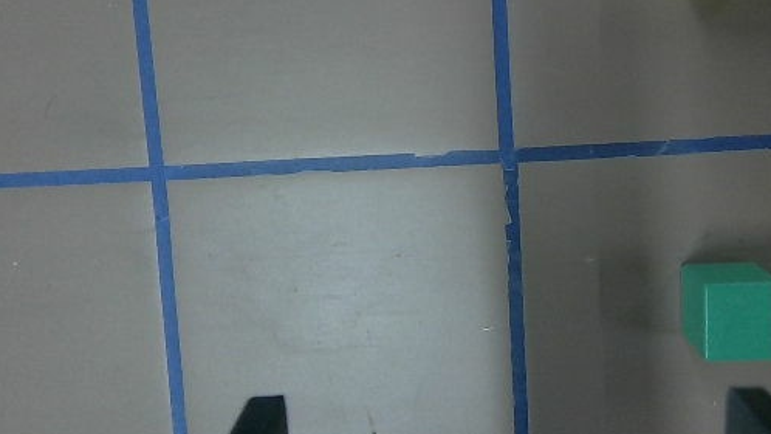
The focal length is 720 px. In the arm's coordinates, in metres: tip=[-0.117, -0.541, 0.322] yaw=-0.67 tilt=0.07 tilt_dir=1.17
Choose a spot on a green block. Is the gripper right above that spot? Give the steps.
Green block: at (731, 301)
Going straight down, the gripper lands at: (476, 210)
Gap right in the image ≈ 0.153 m
Gap up in the image ≈ -0.052 m
Image right, in the arm's axes = (cos(yaw), sin(yaw)) = (cos(-0.67), sin(-0.67)) = (0.784, -0.621)
Image up, in the arm's axes = (-sin(yaw), cos(yaw)) = (0.621, 0.784)
Move = gap right × image right + gap up × image up = 0.153 × (0.784, -0.621) + (-0.052) × (0.621, 0.784) = (0.088, -0.136) m
Target = tip + move = (-0.117, -0.541) + (0.088, -0.136) = (-0.029, -0.677) m
Length of the move = √(0.088² + (-0.136)²) = 0.162 m
Lined up (within 0.02 m)? 0.162 ≥ 0.02, so no
